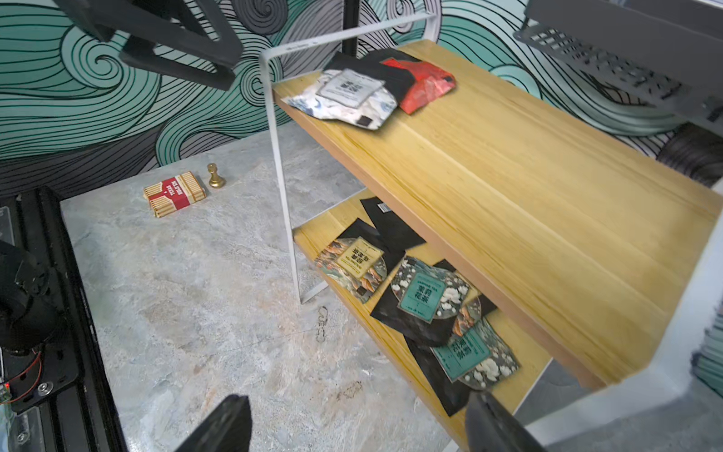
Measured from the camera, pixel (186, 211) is 23in away.
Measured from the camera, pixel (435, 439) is 16in away.
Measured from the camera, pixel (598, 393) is 5in away.
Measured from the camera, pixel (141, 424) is 15in away.
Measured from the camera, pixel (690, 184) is 8in away.
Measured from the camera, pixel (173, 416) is 15in away.
